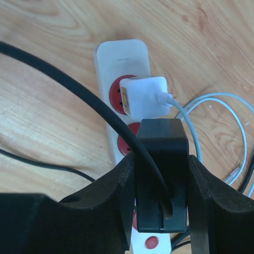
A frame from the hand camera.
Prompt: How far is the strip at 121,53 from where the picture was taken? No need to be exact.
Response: Close to 203 mm.

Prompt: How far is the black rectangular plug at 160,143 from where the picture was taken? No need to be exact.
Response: Close to 119 mm.

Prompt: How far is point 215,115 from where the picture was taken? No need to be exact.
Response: Close to 269 mm.

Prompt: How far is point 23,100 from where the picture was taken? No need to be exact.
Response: Close to 223 mm.

